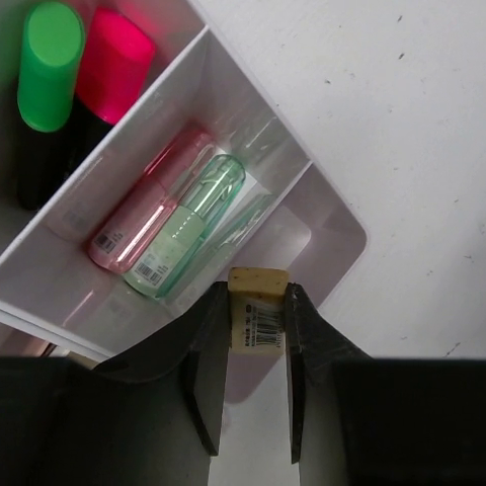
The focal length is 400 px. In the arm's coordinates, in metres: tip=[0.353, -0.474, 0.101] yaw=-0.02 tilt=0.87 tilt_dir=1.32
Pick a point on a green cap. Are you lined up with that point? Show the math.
Green cap: at (54, 29)
Spot straight below the gripper: (258, 291)
Gap right in the picture ≈ -0.064 m
Gap up in the picture ≈ 0.081 m
Picture right, in the arm's axes = (cos(yaw), sin(yaw)) = (cos(-0.02), sin(-0.02)) = (1.000, -0.020)
Picture up, in the arm's axes = (-sin(yaw), cos(yaw)) = (0.020, 1.000)
Move = gap right * picture right + gap up * picture up = -0.064 * (1.000, -0.020) + 0.081 * (0.020, 1.000) = (-0.062, 0.082) m
New position = tip + move = (0.353, -0.474) + (-0.062, 0.082) = (0.291, -0.392) m
Distance to move = sqrt((-0.062)^2 + 0.082^2) = 0.103 m
Lined up (within 0.02 m)? 0.103 >= 0.02, so no
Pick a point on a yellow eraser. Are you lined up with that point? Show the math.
Yellow eraser: at (256, 289)
Spot straight below the gripper: (258, 291)
Gap right in the picture ≈ -0.003 m
Gap up in the picture ≈ 0.003 m
Picture right, in the arm's axes = (cos(yaw), sin(yaw)) = (cos(-0.02), sin(-0.02)) = (1.000, -0.020)
Picture up, in the arm's axes = (-sin(yaw), cos(yaw)) = (0.020, 1.000)
Move = gap right * picture right + gap up * picture up = -0.003 * (1.000, -0.020) + 0.003 * (0.020, 1.000) = (-0.003, 0.003) m
New position = tip + move = (0.353, -0.474) + (-0.003, 0.003) = (0.350, -0.471) m
Distance to move = sqrt((-0.003)^2 + 0.003^2) = 0.004 m
Lined up (within 0.02 m)? 0.004 < 0.02, so yes
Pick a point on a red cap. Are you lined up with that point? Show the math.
Red cap: at (119, 53)
Spot straight below the gripper: (258, 291)
Gap right in the picture ≈ -0.049 m
Gap up in the picture ≈ 0.084 m
Picture right, in the arm's axes = (cos(yaw), sin(yaw)) = (cos(-0.02), sin(-0.02)) = (1.000, -0.020)
Picture up, in the arm's axes = (-sin(yaw), cos(yaw)) = (0.020, 1.000)
Move = gap right * picture right + gap up * picture up = -0.049 * (1.000, -0.020) + 0.084 * (0.020, 1.000) = (-0.047, 0.085) m
New position = tip + move = (0.353, -0.474) + (-0.047, 0.085) = (0.306, -0.389) m
Distance to move = sqrt((-0.047)^2 + 0.085^2) = 0.097 m
Lined up (within 0.02 m)? 0.097 >= 0.02, so no
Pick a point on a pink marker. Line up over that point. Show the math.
Pink marker: at (135, 223)
Spot straight below the gripper: (258, 291)
Gap right in the picture ≈ -0.049 m
Gap up in the picture ≈ 0.026 m
Picture right, in the arm's axes = (cos(yaw), sin(yaw)) = (cos(-0.02), sin(-0.02)) = (1.000, -0.020)
Picture up, in the arm's axes = (-sin(yaw), cos(yaw)) = (0.020, 1.000)
Move = gap right * picture right + gap up * picture up = -0.049 * (1.000, -0.020) + 0.026 * (0.020, 1.000) = (-0.048, 0.027) m
New position = tip + move = (0.353, -0.474) + (-0.048, 0.027) = (0.305, -0.447) m
Distance to move = sqrt((-0.048)^2 + 0.027^2) = 0.055 m
Already lined up (within 0.02 m)? 0.055 >= 0.02, so no
